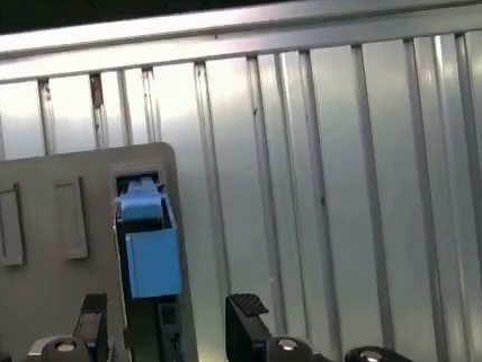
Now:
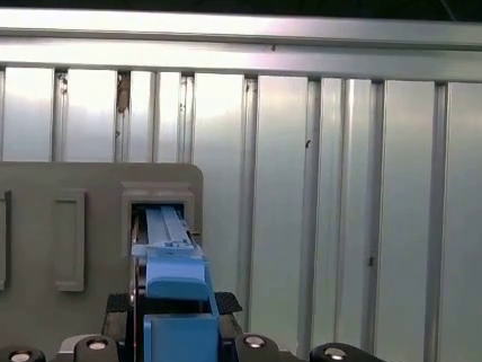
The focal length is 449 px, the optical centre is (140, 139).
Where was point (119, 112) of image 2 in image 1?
[96, 108]
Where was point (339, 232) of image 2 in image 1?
[291, 180]
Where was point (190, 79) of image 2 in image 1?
[151, 72]
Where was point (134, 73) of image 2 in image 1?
[103, 75]
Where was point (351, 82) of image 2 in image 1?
[283, 56]
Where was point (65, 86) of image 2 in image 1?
[48, 93]
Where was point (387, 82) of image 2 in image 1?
[312, 51]
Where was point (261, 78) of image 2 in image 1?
[208, 63]
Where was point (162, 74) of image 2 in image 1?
[127, 72]
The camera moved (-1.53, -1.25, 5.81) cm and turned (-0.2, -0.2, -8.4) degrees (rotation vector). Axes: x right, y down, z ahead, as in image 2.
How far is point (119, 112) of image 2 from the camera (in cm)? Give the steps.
In image 1: (96, 108)
Lens distortion: small
Without the rotation = (96, 108) rotated by (0.2, 0.2, 8.4) degrees = (103, 100)
Shift in x = 103 − 119 = -16 px
Pixels from centre = 103 − 140 = -37 px
Depth = (focal length × move right − pixels from centre × move ahead) / shift = (449 × (-1.53) − (-37) × 5.81) / (-16) = (-686.97 − (-214.97)) / (-16) = -472 / (-16) = 29.5 cm
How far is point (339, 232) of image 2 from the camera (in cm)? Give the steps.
In image 1: (291, 180)
Lens distortion: small
Without the rotation = (291, 180) rotated by (0.2, 0.2, 8.4) degrees = (285, 200)
Shift in x = 285 − 339 = -54 px
Pixels from centre = 285 − 140 = 145 px
Depth = (focal length × move right − pixels from centre × move ahead) / shift = (449 × (-1.53) − 145 × 5.81) / (-54) = (-686.97 − 842.45) / (-54) = -1529.42 / (-54) = 28.3 cm
